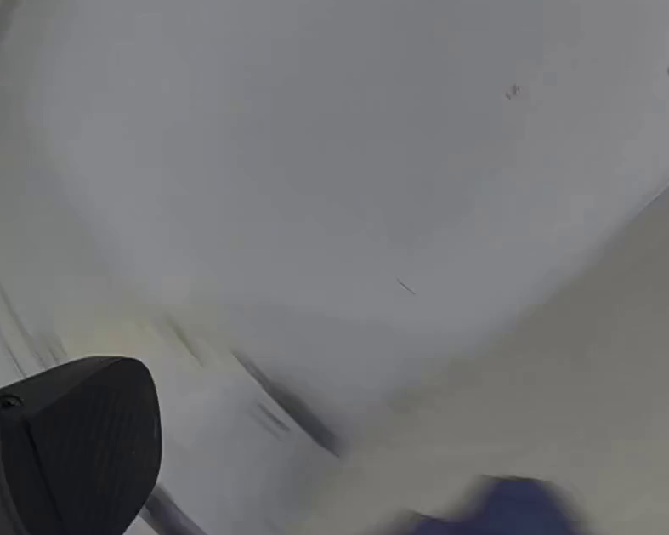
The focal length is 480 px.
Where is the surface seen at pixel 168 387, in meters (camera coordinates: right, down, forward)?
(-0.513, 0.384, 1.448)

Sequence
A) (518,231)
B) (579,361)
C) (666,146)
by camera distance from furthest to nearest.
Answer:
(518,231) → (666,146) → (579,361)

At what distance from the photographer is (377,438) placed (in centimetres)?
128.2

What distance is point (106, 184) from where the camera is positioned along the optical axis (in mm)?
1872

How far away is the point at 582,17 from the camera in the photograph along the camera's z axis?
39.02 inches

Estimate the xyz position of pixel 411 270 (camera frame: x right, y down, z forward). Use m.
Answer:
(0.224, 0.013, 1.428)

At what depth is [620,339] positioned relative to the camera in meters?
0.675

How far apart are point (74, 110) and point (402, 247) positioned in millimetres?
1505

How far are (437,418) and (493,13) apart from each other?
103.2 cm

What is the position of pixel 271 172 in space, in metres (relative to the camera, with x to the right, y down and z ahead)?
(-0.204, -0.295, 1.519)

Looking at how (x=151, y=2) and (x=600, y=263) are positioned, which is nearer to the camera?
(x=600, y=263)

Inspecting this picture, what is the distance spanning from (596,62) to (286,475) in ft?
4.921

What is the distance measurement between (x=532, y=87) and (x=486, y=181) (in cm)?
28.7

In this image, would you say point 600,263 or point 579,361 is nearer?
point 579,361

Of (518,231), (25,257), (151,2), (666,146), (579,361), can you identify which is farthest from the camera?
(25,257)

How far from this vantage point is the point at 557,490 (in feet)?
1.754

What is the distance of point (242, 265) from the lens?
1694 millimetres

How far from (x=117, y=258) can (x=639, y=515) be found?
6.581 ft

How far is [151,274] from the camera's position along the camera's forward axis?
6.265 ft

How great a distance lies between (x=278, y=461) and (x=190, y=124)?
44.78 inches

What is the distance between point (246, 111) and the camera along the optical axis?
4.878 feet

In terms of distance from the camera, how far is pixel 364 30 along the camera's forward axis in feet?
4.081
